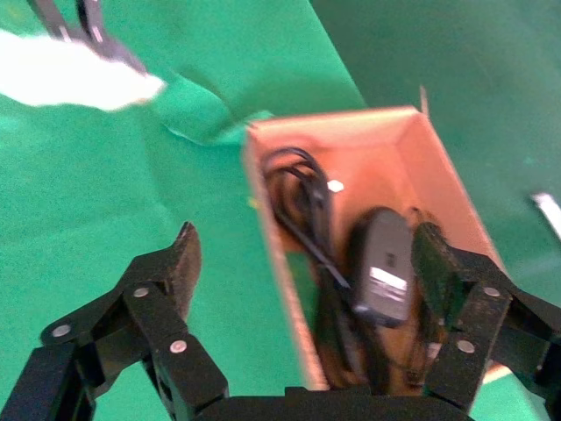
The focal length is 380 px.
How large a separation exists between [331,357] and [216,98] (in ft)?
0.939

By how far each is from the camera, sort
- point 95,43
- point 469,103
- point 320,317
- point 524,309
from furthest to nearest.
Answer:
point 469,103
point 95,43
point 320,317
point 524,309

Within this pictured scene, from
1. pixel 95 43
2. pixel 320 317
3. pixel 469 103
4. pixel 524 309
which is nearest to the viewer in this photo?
pixel 524 309

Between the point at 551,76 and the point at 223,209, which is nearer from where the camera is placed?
the point at 223,209

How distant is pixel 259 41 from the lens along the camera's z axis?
0.481m

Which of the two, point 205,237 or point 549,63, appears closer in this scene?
point 205,237

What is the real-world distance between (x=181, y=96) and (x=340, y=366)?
0.307m

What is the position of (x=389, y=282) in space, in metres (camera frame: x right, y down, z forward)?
(0.097, 0.065, 0.341)

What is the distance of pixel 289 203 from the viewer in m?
0.368

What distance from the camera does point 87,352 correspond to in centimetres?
9.0

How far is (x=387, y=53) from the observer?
158.3 cm

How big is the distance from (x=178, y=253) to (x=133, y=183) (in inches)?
9.61

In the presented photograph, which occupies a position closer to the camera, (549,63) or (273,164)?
(273,164)

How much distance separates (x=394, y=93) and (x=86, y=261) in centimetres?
142.5

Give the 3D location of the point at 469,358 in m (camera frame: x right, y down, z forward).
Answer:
(0.040, 0.031, 0.079)

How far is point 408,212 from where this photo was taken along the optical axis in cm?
40.5

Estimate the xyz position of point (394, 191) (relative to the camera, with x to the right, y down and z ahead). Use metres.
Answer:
(0.122, -0.020, 0.413)

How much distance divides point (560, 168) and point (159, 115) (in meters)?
1.724

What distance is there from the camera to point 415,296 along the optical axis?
1.176 ft

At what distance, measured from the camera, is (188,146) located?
377 millimetres

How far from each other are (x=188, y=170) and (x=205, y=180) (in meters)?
0.018

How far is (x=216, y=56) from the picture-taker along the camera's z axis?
1.474 feet

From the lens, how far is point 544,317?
0.314 feet
